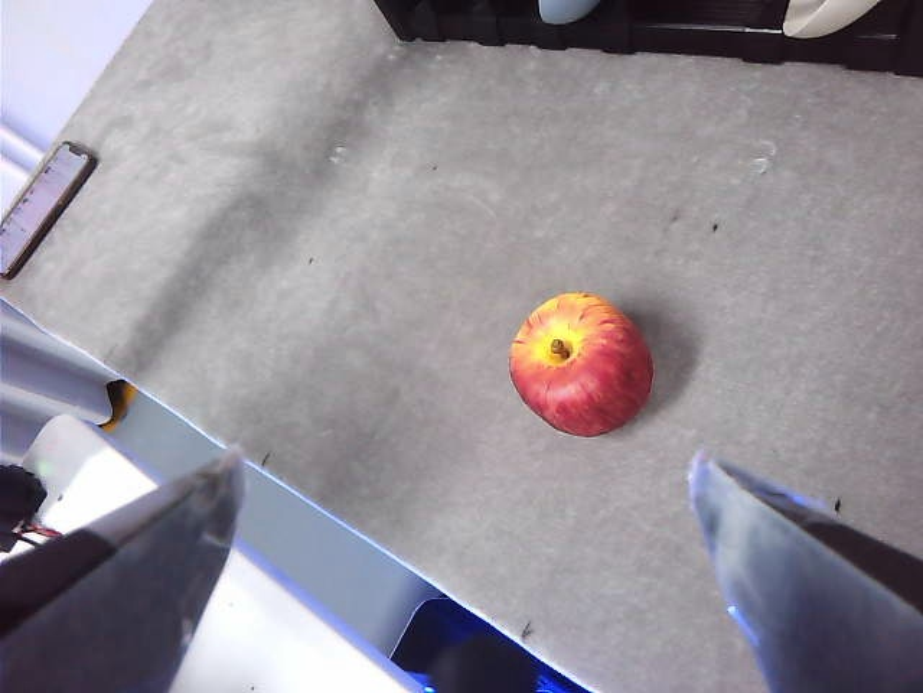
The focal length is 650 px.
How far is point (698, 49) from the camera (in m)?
0.43
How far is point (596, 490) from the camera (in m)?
0.35
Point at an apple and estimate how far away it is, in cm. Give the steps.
Pixel: (581, 363)
Edge pixels: (531, 314), (634, 417)
Size in the image = √((634 − 531)² + (417 − 314)²) = 146 px
True size ≈ 7.4 cm
Distance from the camera = focal length × true size / size in the image = 650 × 7.4 / 146 = 32.9 cm
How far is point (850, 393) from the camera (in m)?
0.32
